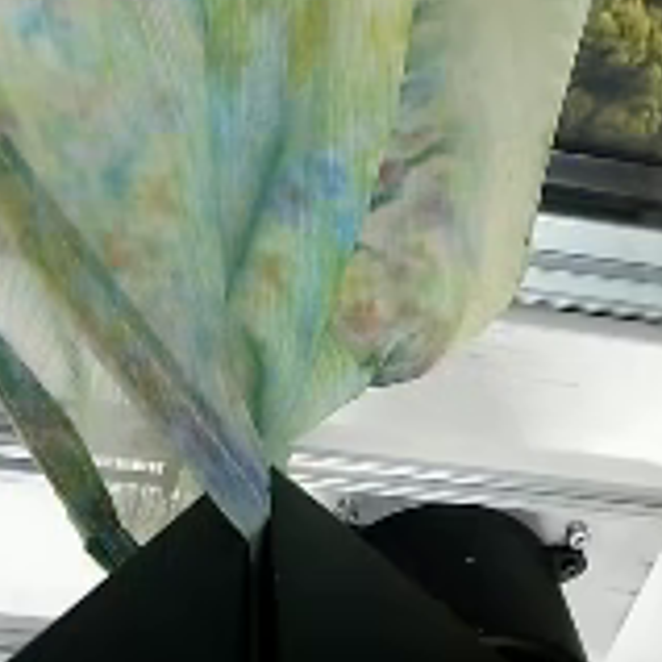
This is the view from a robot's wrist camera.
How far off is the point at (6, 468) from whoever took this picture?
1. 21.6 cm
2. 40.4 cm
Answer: 2
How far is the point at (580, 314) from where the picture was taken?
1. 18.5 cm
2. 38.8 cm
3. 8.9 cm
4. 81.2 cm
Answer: 2
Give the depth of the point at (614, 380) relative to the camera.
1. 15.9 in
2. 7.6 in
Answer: 1
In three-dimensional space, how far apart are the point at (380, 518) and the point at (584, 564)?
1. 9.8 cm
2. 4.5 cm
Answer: 1
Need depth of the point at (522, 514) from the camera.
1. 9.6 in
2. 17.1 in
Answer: 2
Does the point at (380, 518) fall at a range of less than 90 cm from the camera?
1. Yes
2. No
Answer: 1
